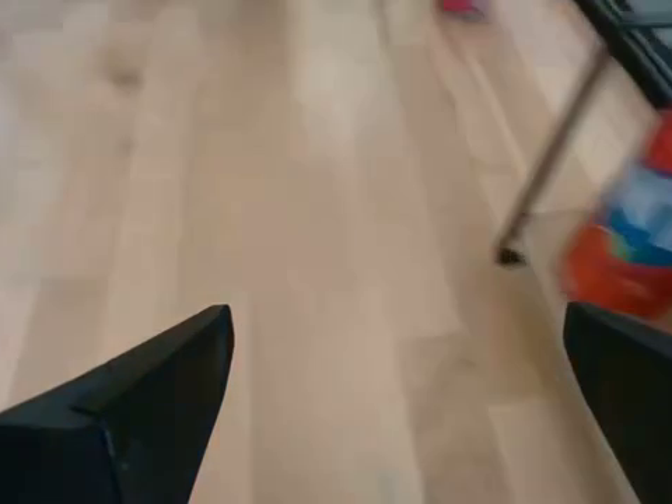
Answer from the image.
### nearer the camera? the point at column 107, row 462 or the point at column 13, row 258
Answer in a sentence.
Weighing the point at column 107, row 462 against the point at column 13, row 258 for camera distance, the nearer is the point at column 107, row 462.

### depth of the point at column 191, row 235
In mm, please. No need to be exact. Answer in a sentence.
The distance from the camera to the point at column 191, row 235 is 331 millimeters.

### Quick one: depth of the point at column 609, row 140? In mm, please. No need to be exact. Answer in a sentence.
The point at column 609, row 140 has a depth from the camera of 384 millimeters.

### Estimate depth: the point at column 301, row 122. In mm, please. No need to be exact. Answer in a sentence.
The point at column 301, row 122 lies at roughly 396 millimeters from the camera.

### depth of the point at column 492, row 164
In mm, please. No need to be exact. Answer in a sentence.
The depth at the point at column 492, row 164 is 369 millimeters.

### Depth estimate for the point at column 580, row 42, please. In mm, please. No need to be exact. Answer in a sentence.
The point at column 580, row 42 sits 463 millimeters from the camera.

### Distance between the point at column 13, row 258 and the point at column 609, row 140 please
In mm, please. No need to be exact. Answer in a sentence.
The actual distance between the point at column 13, row 258 and the point at column 609, row 140 is close to 482 millimeters.

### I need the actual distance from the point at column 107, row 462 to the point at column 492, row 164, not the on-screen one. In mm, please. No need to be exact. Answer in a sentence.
The point at column 492, row 164 lies at a distance from the point at column 107, row 462 of about 362 millimeters.

